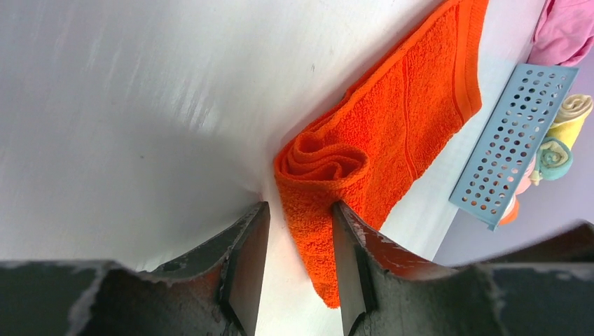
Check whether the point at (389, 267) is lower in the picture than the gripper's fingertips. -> yes
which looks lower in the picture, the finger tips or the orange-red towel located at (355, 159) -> the finger tips
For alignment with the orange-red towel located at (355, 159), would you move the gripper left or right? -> right
